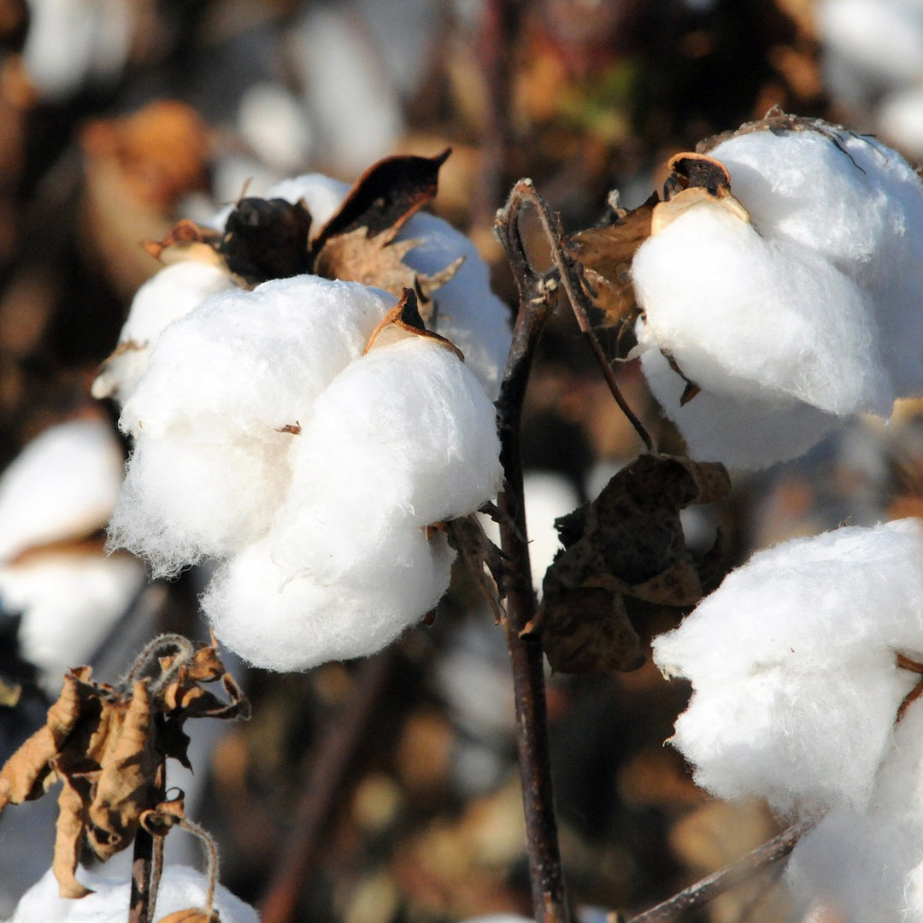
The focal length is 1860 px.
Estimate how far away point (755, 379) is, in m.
0.36
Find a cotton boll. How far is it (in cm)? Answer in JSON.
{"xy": [254, 357], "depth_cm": 33.5}
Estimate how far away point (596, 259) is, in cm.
37.2
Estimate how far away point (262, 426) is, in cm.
33.8
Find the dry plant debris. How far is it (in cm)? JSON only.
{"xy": [623, 562], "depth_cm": 37.4}
